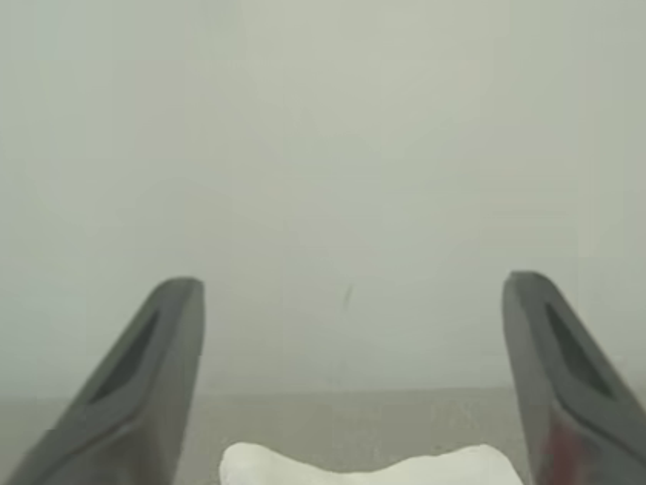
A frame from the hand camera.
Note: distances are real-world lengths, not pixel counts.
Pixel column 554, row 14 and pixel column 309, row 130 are 182mm apart.
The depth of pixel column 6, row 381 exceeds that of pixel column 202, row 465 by 292mm.
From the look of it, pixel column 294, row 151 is 546mm from the camera.
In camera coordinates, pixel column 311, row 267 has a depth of 569mm.
